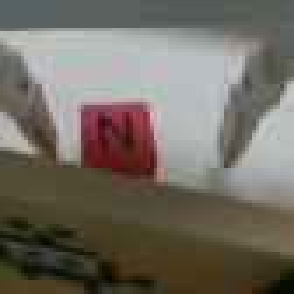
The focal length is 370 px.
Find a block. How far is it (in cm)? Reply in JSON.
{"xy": [117, 138], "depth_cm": 16.8}
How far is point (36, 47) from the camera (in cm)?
24.9
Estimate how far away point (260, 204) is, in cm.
11.7
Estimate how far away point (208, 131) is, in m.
0.219
